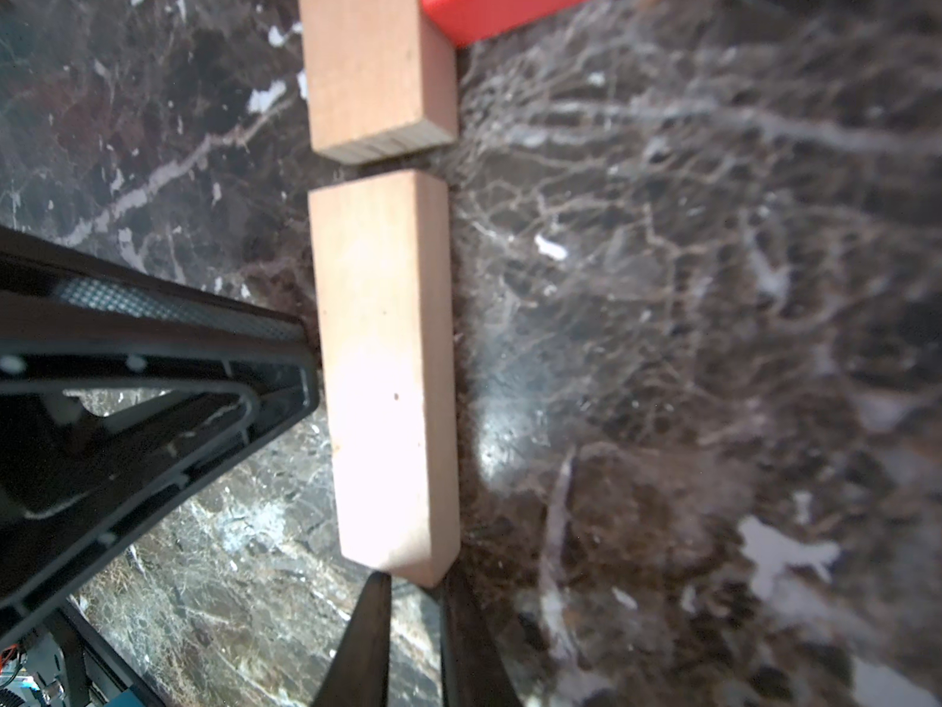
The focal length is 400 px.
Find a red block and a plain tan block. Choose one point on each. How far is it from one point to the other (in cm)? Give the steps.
Red block: at (471, 15), depth ≈ 6.4 cm
Plain tan block: at (380, 221), depth ≈ 7.2 cm
Gap across the image ≈ 3.2 cm
Depth gap = 7.2 - 6.4 = 0.8 cm
Total distance = √(gap across the image² + depth gap²) = √(3.2² + 0.8²) = 3.3 cm
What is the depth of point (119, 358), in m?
0.070
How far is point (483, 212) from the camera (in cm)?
7.7
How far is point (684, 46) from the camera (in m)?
0.058
